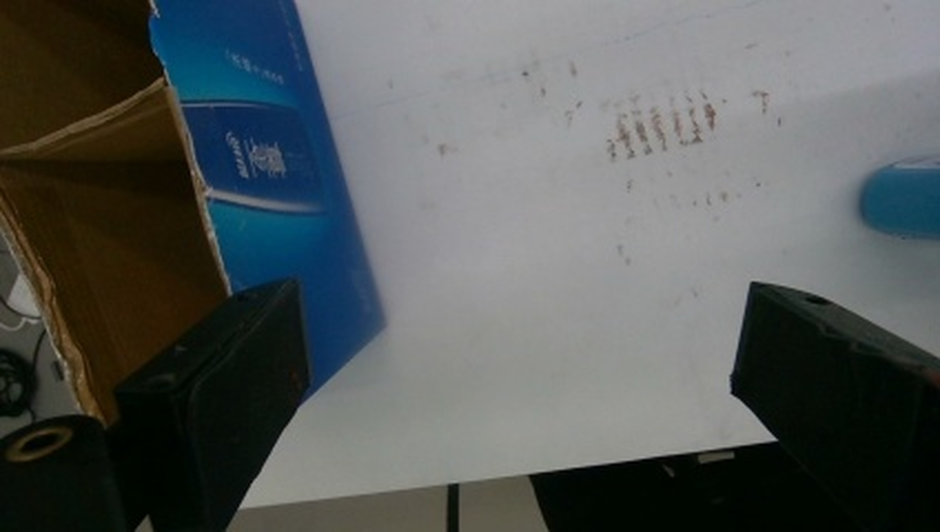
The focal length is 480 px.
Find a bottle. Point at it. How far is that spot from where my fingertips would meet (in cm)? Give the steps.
Where the fingertips would meet: at (511, 298), depth ≈ 11.4 cm
Bottle: at (903, 200), depth ≈ 27.5 cm
Ahead = object depth - fingertip depth = 27.5 - 11.4 = 16.1 cm
Right of the fingertips ≈ 24.0 cm
Down from the fingertips ≈ -4.6 cm
Distance = sqrt(ahead^2 + right^2 + down^2) = sqrt(16.1^2 + 24.0^2 + (-4.6)^2) = 29.3 cm
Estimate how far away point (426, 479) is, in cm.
39.4
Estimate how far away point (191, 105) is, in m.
0.199
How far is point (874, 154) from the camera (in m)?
0.310
